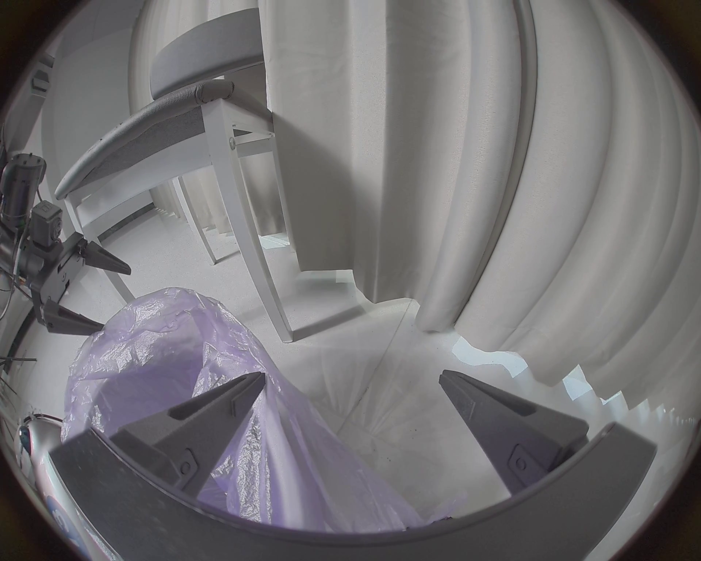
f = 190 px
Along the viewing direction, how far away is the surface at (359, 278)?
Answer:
Approximately 0.46 m.
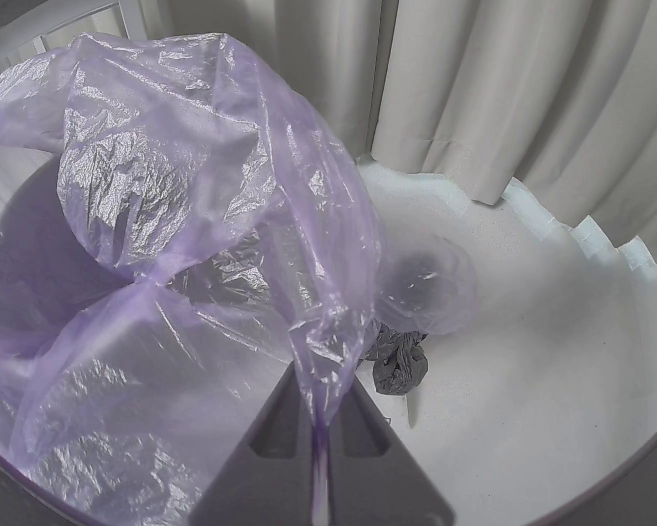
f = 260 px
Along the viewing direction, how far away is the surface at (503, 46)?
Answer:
Approximately 0.24 m.
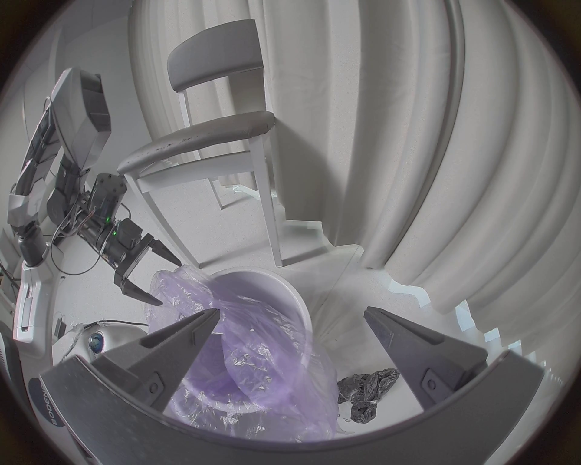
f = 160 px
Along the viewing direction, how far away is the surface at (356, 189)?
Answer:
Approximately 0.39 m.
